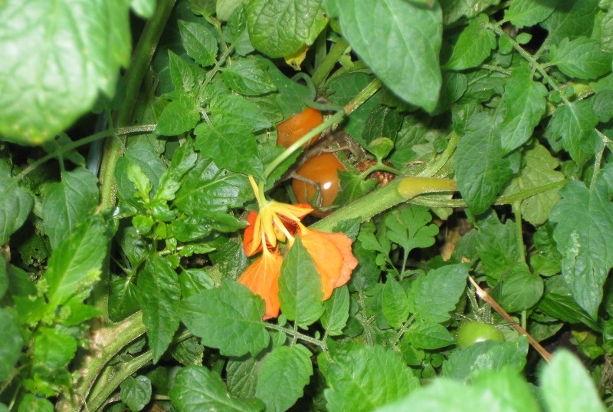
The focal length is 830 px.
How far back from the lens is the green unripe tomato at (x=476, y=334)? I need it in inches.
16.8
What distance separates the orange flower at (x=265, y=280) from the camera? I need it in inches.
15.5
would the ripe orange tomato at (x=321, y=176) be more than 2 inches across
(yes/no)
No
The ripe orange tomato at (x=321, y=176) — real length? I need it in inches.
1.4
